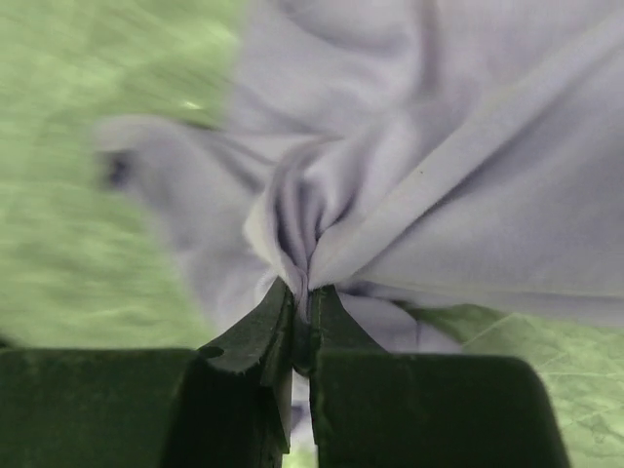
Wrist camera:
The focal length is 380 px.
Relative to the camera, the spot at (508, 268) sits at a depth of 171 mm.
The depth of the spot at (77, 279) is 283 mm.
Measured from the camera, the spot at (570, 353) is 200 mm away.
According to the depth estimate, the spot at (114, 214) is 249 mm from the camera.
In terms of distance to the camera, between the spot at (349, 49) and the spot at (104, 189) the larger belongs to the spot at (104, 189).
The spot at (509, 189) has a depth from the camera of 161 mm.
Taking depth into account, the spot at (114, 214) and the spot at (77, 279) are 74 mm apart.
